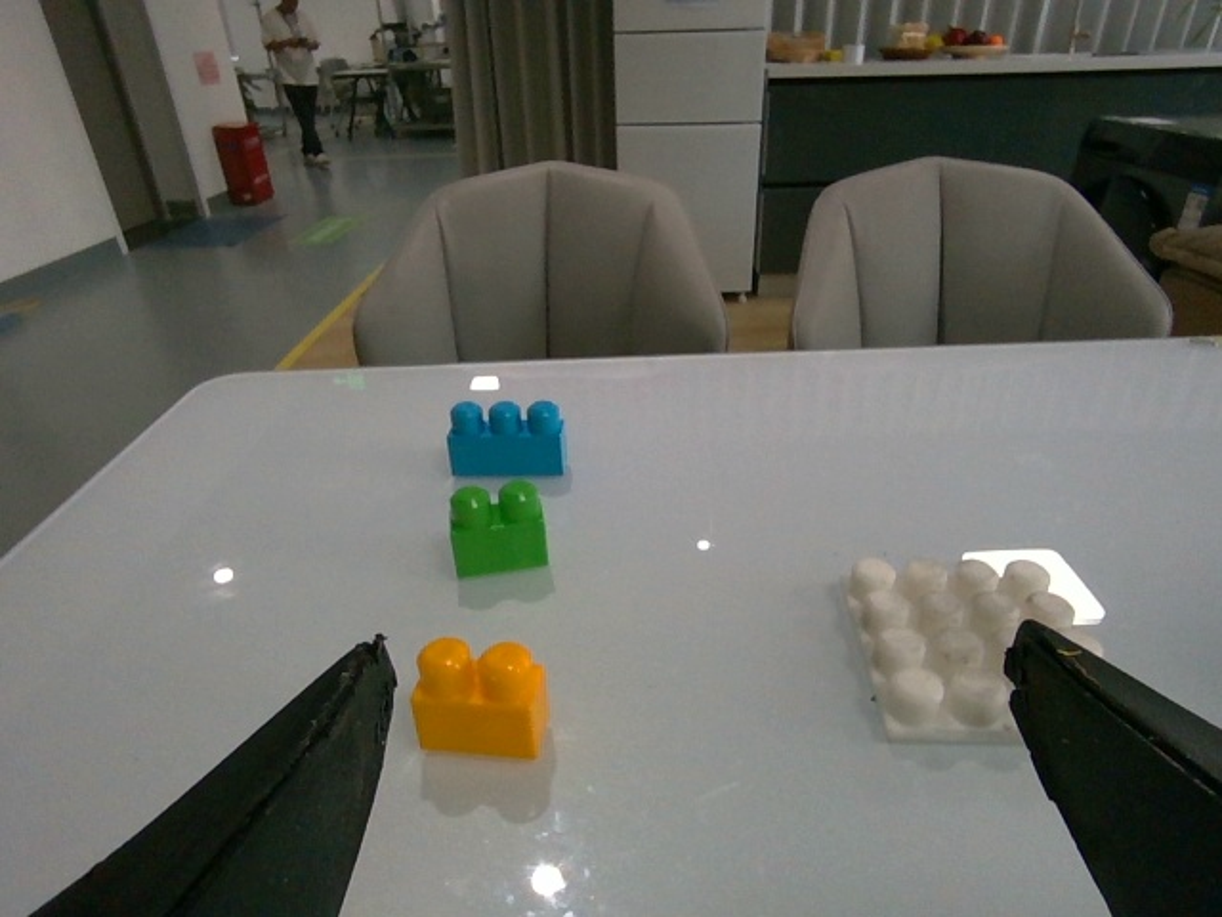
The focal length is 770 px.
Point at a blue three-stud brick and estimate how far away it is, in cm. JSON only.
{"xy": [499, 447], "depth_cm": 63.1}
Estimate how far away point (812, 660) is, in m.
0.454
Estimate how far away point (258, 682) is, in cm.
45.4
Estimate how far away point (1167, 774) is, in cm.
7.5
